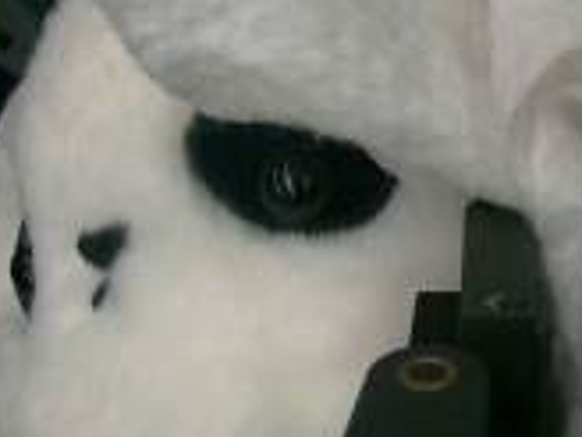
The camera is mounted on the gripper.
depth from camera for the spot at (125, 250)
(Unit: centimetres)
10.8 cm
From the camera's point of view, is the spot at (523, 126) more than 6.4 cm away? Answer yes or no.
Yes
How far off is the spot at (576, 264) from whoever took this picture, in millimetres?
85 mm
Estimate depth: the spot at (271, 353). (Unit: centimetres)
10.4 cm
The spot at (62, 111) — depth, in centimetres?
10.7 cm
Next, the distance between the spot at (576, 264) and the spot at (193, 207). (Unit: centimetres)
5.0 cm
